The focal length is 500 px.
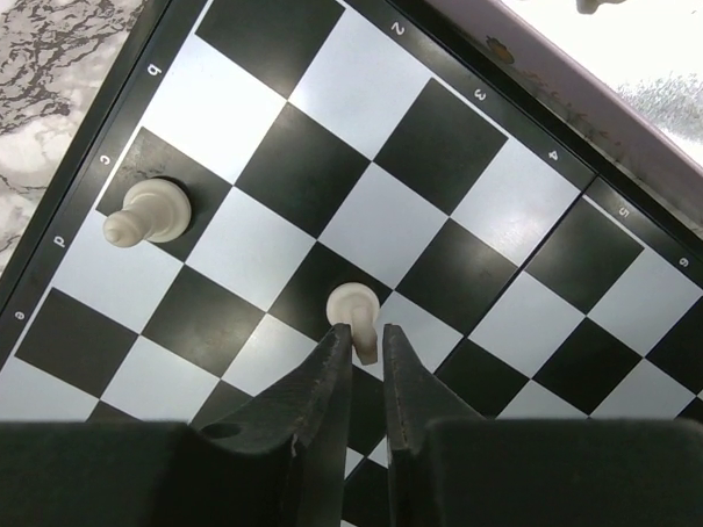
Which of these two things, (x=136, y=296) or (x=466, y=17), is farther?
(x=136, y=296)

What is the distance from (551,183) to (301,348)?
0.103 metres

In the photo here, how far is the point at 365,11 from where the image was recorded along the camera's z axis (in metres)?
0.147

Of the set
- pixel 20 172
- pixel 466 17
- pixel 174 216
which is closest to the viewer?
pixel 466 17

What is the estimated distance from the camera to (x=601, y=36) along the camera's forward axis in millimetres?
161

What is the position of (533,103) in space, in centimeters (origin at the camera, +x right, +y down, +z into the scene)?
(5.8, -5.1, 15.6)

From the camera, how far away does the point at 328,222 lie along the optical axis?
16.7 cm

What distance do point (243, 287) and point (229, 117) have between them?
5.5 cm

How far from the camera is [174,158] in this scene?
16.1 centimetres

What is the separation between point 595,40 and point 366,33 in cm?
7.8

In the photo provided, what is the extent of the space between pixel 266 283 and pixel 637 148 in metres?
0.124

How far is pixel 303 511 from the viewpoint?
0.063 meters

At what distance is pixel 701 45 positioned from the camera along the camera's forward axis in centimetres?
16.2

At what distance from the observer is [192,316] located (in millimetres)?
178

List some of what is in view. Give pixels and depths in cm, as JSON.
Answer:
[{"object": "cream-white pawn", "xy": [356, 308], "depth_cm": 17.2}]

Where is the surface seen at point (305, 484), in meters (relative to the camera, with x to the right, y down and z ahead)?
(-0.006, 0.027, 0.062)

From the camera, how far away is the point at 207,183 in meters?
0.163

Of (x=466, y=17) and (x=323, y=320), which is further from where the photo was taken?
(x=323, y=320)
